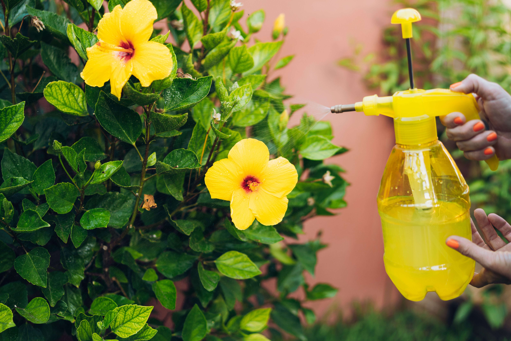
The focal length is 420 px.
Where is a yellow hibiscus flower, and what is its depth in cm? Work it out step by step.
Pixel: (252, 183)
Opposite edges: (222, 159), (284, 211)
Size in pixels = sqrt((284 - 222)^2 + (211 - 159)^2) = 81 px
Physical size ≈ 10.2 cm
Distance = focal length * physical size / size in pixels = 420 * 10.2 / 81 = 52.9 cm
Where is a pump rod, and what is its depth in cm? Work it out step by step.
Pixel: (410, 63)
Opposite edges: (407, 38), (412, 88)
Size in pixels = sqrt((412 - 407)^2 + (88 - 38)^2) = 50 px
Physical size ≈ 6.9 cm
Distance = focal length * physical size / size in pixels = 420 * 6.9 / 50 = 58.0 cm
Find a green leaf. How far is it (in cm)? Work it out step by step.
Pixel: (118, 119)
Opposite edges: (97, 100), (137, 137)
Size in pixels = sqrt((137 - 97)^2 + (137 - 100)^2) = 54 px
Physical size ≈ 6.6 cm
Distance = focal length * physical size / size in pixels = 420 * 6.6 / 54 = 51.3 cm
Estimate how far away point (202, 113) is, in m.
0.612
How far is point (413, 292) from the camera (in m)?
0.586
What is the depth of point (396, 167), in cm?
59.6
